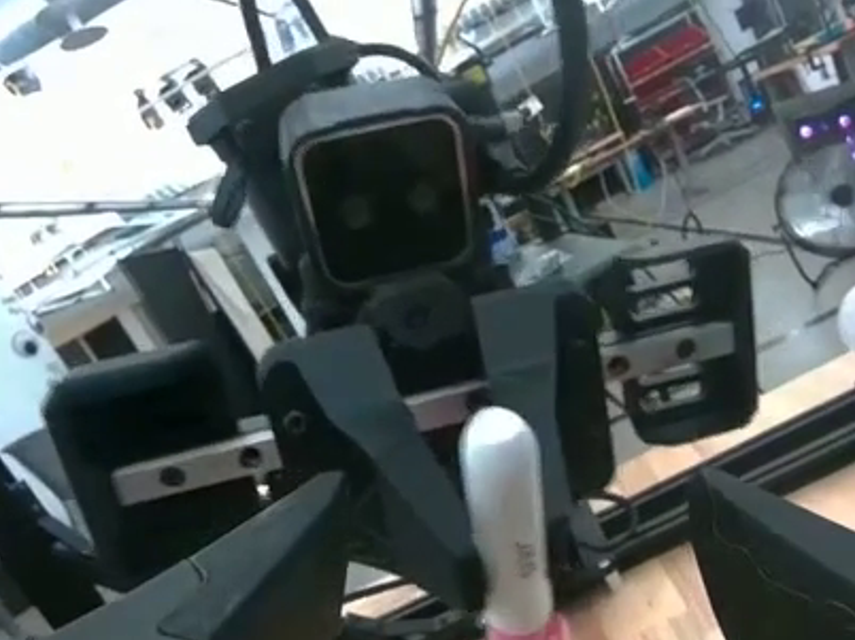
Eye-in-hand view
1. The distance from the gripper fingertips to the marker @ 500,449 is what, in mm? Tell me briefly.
From the fingertips, the distance to the marker @ 500,449 comes to 18 millimetres.
